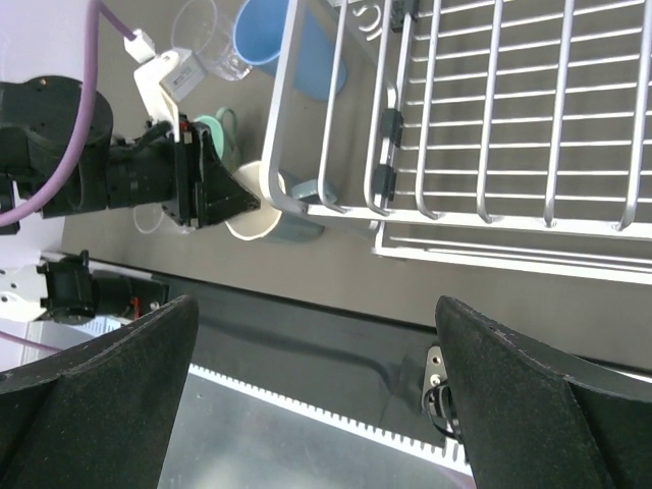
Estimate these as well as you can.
Q: How far should the end effector advance along its axis to be level with the blue tumbler (m)?
A: roughly 0.39 metres
Q: Exercise: find the lateral displacement from the fingertips to the mug seen at (270, 224). Answer in m.
A: left 0.06 metres
Q: Side offset from my fingertips to the blue tumbler (m)?
A: left 0.07 metres
